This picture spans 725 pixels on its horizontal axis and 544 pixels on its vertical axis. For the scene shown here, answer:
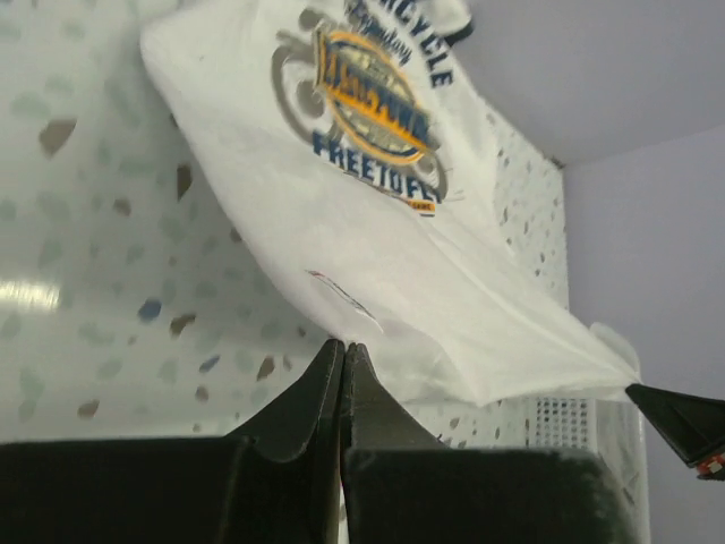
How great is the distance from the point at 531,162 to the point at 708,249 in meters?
0.34

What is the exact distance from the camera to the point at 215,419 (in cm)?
29.8

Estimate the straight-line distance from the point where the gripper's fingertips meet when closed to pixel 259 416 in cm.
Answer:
6.5

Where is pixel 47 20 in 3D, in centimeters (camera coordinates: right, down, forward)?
(-18.4, -14.5, 24.9)

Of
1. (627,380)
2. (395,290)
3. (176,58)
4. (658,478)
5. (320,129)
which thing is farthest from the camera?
(658,478)

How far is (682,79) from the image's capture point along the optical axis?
0.66m

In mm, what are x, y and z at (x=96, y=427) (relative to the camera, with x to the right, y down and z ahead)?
(-154, 85, 246)

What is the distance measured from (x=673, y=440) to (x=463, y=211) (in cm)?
31.6

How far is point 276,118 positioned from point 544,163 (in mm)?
624

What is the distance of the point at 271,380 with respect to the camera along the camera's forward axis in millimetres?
334

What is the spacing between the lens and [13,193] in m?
0.23

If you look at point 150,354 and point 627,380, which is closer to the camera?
point 150,354

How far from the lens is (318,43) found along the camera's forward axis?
0.40 metres

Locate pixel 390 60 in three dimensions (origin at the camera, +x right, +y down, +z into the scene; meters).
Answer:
(0.022, -0.234, 0.477)

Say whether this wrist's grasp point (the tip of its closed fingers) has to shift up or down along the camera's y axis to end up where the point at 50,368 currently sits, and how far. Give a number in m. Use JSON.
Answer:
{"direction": "down", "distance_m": 0.025}

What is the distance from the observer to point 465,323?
0.40 meters

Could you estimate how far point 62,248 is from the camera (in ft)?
0.80

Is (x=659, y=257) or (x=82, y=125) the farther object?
(x=659, y=257)

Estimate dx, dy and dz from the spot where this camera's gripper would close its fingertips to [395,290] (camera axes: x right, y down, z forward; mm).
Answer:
(29, -12, 206)

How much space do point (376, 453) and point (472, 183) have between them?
0.56m

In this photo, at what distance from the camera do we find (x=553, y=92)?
69.7 centimetres

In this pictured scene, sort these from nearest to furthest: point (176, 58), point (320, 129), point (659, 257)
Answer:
point (176, 58) < point (320, 129) < point (659, 257)

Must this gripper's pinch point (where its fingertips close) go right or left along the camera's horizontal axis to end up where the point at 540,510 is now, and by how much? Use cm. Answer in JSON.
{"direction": "right", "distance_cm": 2.0}

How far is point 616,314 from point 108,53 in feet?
2.82

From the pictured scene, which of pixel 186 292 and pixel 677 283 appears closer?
pixel 186 292

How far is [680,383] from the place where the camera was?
73.8 centimetres

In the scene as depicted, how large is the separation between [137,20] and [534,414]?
655 mm
